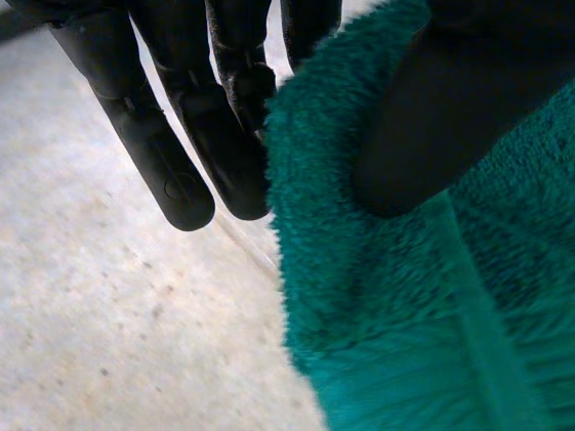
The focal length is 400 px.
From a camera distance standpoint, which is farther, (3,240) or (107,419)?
(3,240)

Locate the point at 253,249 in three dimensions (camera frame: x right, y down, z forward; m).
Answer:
(-0.054, 0.055, 0.649)

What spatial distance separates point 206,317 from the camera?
23.12 inches

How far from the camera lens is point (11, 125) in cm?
92.1

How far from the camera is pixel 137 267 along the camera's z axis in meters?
0.653

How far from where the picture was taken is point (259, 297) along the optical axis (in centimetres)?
59.7

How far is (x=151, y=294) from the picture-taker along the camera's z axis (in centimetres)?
62.0

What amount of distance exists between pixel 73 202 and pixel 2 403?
352 mm

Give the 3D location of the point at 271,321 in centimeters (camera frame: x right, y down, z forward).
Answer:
(-2.3, 15.2, 57.2)

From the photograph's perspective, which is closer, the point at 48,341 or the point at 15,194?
the point at 48,341

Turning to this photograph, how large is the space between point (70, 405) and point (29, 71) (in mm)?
898

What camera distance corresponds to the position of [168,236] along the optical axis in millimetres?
682

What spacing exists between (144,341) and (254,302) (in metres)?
0.167

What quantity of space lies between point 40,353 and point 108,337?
10.0 centimetres

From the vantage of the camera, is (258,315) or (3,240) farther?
(3,240)

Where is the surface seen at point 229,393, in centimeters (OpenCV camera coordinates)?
(-7.6, 23.3, 52.0)

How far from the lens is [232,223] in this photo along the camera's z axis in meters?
0.683

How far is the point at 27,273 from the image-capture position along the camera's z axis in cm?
67.2

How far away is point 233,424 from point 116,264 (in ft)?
1.062

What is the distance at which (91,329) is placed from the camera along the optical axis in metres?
0.598

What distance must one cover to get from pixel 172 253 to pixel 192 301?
0.322ft

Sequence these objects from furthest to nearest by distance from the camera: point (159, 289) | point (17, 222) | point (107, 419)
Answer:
point (17, 222)
point (159, 289)
point (107, 419)

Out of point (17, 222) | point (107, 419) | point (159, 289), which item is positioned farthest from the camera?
point (17, 222)
